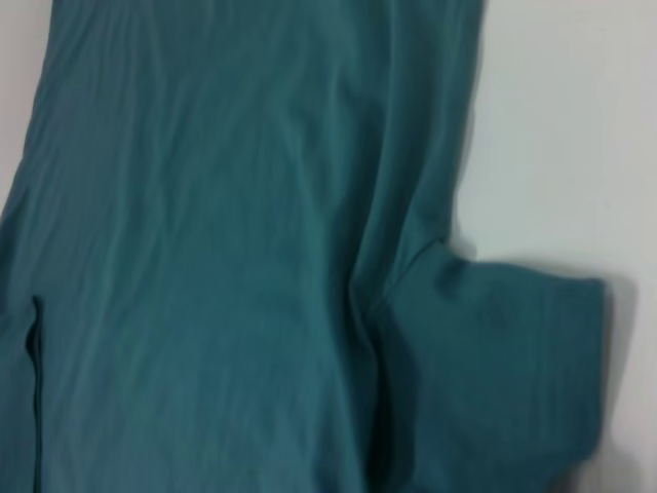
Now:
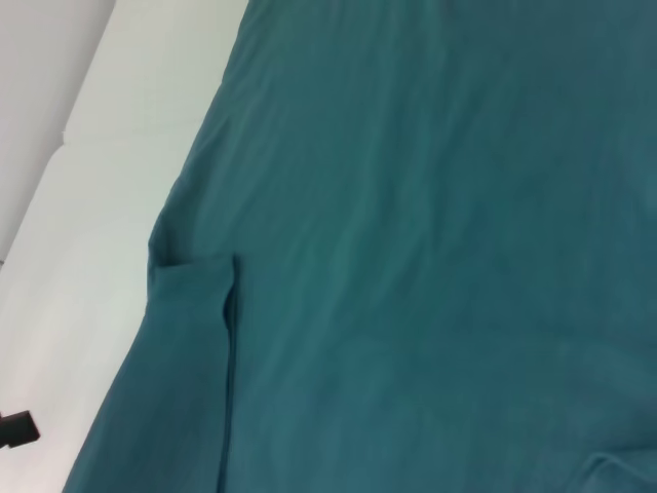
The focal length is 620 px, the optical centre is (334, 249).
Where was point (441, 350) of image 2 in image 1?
[174, 309]
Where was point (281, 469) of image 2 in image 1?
[76, 457]
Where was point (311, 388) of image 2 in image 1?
[93, 380]
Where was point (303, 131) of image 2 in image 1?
[78, 175]
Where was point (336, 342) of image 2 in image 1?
[107, 335]
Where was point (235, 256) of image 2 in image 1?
[35, 297]
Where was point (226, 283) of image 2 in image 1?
[29, 321]
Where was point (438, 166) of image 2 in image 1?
[165, 168]
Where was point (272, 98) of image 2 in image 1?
[57, 156]
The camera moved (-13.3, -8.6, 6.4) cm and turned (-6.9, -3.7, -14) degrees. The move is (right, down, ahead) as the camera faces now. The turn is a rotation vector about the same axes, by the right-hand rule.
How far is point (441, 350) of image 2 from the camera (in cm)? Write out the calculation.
Match in image 1: (174, 309)
Lens distortion: small
Without the rotation = (174, 309) rotated by (6.9, 3.7, 14) degrees = (215, 200)
Parallax in x = 215 - 441 = -226 px
Pixels from centre = 215 - 334 = -119 px
Depth = (focal length · move right - pixels from centre · move ahead) / parallax = (620 · (-13.3) - (-119) · 6.4) / (-226) = (-8246 - (-761.6)) / (-226) = -7484.4 / (-226) = 33.1 cm
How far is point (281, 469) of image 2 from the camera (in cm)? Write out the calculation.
Match in image 1: (76, 457)
Lens distortion: small
Without the rotation = (76, 457) rotated by (6.9, 3.7, 14) degrees = (96, 314)
Parallax in x = 96 - 281 = -185 px
Pixels from centre = 96 - 334 = -238 px
Depth = (focal length · move right - pixels from centre · move ahead) / parallax = (620 · (-13.3) - (-238) · 6.4) / (-185) = (-8246 - (-1523.2)) / (-185) = -6722.8 / (-185) = 36.3 cm
